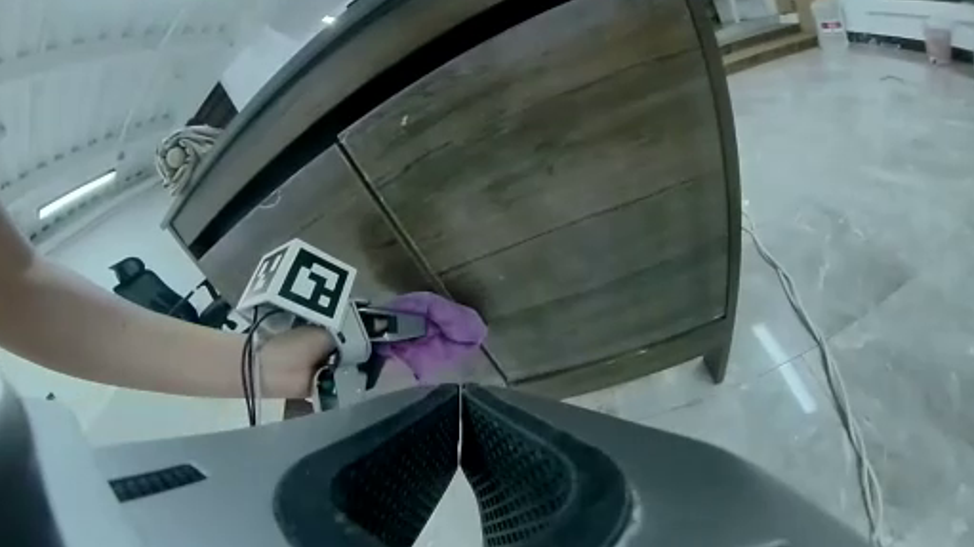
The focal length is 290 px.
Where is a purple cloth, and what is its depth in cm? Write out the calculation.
Position in the image: (454, 332)
Endpoints: (402, 361), (453, 302)
Apparent size = √((453 − 402)² + (361 − 302)²) = 78 px
Real size ≈ 9.7 cm
Depth = focal length × real size / apparent size = 290 × 9.7 / 78 = 36.1 cm
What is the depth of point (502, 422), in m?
0.083
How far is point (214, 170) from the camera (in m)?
0.311
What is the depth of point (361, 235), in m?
0.340
